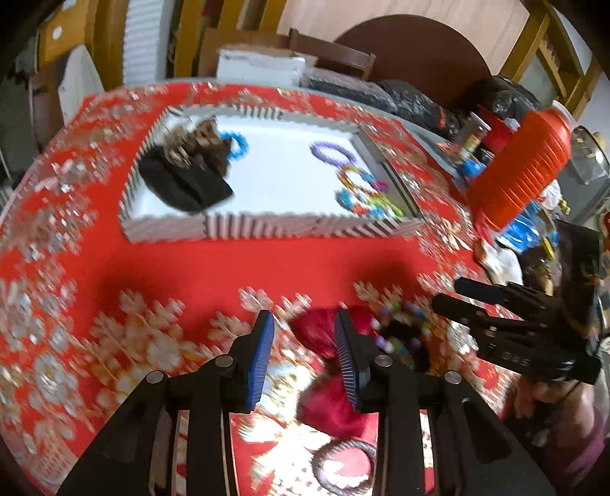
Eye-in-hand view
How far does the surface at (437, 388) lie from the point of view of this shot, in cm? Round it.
Depth: 6 centimetres.
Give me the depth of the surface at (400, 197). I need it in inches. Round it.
It's about 12 inches away.
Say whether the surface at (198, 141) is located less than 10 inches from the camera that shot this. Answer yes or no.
Yes.
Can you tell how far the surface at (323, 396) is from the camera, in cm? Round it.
It's 15 centimetres away.
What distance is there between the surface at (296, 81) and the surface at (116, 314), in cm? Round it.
My estimate is 72 centimetres.
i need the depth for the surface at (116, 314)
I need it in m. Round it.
Close to 0.14 metres.
